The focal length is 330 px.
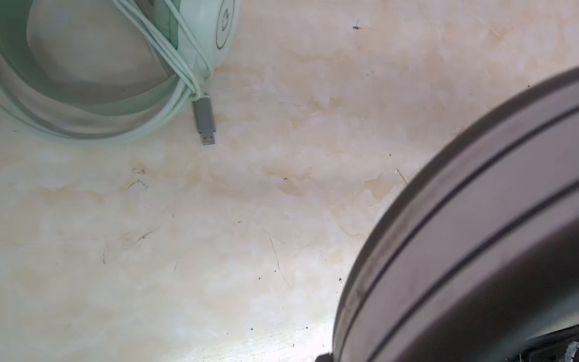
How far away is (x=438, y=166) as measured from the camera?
6.6 centimetres

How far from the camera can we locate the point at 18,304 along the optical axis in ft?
1.027

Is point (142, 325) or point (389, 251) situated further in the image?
point (142, 325)

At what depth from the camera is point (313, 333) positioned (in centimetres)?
35.9

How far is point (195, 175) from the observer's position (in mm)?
353

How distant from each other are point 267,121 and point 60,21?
0.666ft

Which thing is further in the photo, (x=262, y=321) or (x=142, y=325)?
(x=262, y=321)

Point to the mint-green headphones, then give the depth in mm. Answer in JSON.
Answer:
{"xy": [193, 5], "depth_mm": 277}

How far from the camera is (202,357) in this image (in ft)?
1.098

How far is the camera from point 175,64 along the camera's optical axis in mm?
294

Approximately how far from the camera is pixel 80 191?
33.1cm

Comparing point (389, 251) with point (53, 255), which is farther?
point (53, 255)

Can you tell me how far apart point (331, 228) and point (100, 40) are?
0.289 m

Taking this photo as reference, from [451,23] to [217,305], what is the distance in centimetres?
46.5

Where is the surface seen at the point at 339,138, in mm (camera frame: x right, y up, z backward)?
(64, 49, -392)

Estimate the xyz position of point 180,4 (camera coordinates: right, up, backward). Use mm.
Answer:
(-82, 129, -275)

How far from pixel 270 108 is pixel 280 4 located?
12.0 centimetres

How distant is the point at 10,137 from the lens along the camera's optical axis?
32.6 cm
